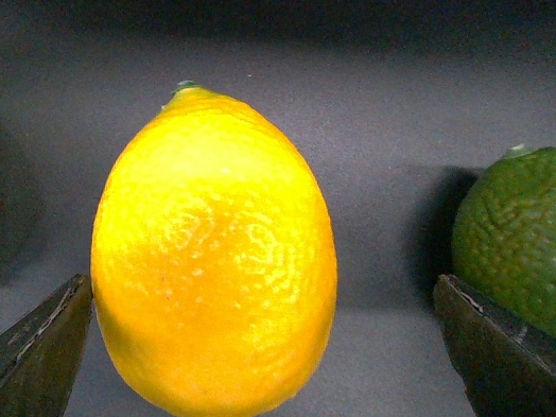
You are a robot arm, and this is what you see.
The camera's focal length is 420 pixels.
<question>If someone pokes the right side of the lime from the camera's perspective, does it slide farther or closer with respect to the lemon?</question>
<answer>closer</answer>
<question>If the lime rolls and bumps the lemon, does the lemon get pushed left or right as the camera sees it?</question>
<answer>left</answer>
